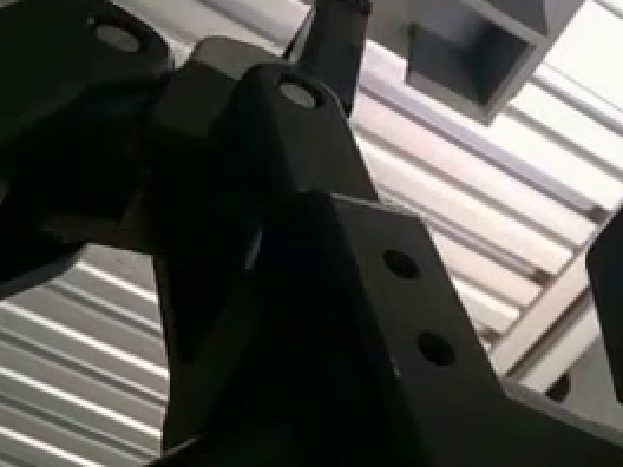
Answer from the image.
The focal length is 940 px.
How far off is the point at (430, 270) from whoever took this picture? Its depth is about 8.7 cm.
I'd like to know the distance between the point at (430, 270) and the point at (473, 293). 32.7 cm or so.
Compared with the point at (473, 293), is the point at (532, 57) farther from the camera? no
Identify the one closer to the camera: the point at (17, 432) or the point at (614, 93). It looks like the point at (614, 93) is nearer.
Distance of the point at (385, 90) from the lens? I'd say 35.4 cm.
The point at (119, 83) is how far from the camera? Approximately 10.0 cm.
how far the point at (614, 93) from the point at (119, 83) Roughly 27.9 cm in a straight line.
